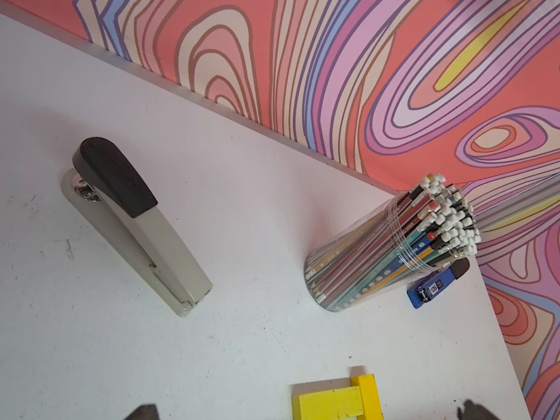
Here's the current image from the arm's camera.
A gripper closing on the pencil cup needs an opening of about 7.5 centimetres.
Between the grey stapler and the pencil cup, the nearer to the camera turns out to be the grey stapler.
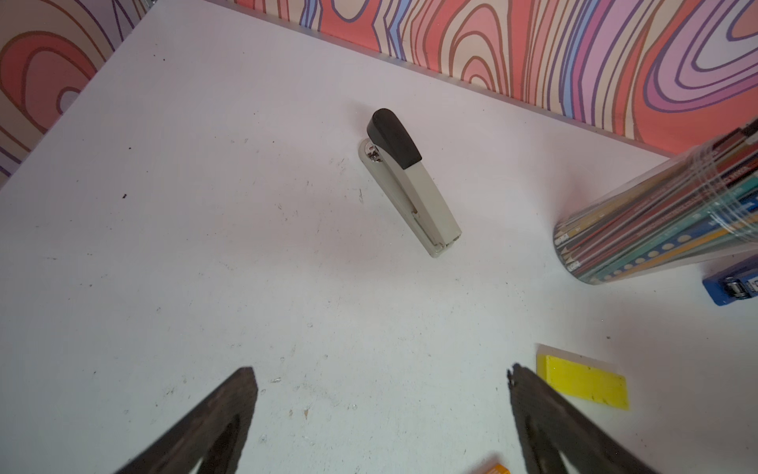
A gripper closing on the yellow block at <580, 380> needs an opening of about 2.9 centimetres.
